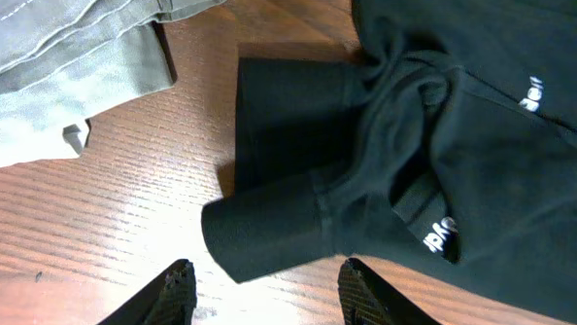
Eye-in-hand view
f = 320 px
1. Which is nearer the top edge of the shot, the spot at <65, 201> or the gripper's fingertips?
The spot at <65, 201>
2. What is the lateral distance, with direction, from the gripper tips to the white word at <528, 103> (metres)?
Right: 0.170 metres
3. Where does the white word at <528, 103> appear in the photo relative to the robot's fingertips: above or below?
Above
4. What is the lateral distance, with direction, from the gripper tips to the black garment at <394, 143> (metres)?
Right: 0.076 metres
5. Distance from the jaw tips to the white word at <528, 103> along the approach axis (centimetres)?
12.9 centimetres
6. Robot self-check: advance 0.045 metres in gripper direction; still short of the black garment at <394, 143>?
Yep
